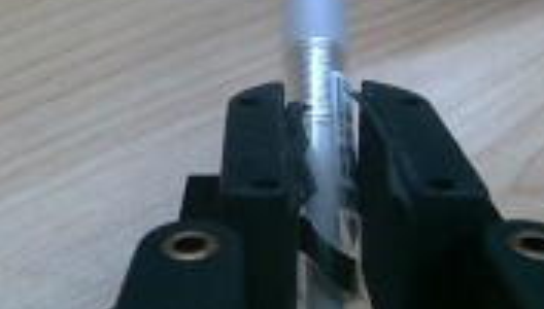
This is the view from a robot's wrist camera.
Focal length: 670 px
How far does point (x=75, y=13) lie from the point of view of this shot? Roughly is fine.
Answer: Approximately 18 cm.
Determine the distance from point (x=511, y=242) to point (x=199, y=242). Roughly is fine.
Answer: I get 3 cm.
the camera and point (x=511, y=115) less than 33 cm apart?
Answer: yes
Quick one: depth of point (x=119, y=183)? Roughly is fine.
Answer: Roughly 15 cm.
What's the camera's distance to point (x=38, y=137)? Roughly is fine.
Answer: Looks like 16 cm.
